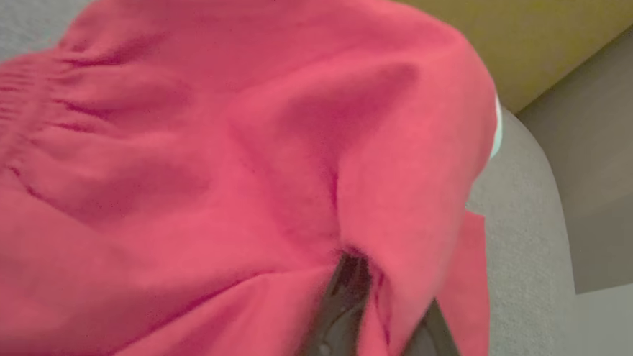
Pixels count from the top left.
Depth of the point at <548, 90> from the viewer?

Roughly 411 millimeters.

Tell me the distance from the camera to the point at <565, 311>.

Roughly 252 millimeters.

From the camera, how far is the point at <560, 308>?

Roughly 250 millimeters.

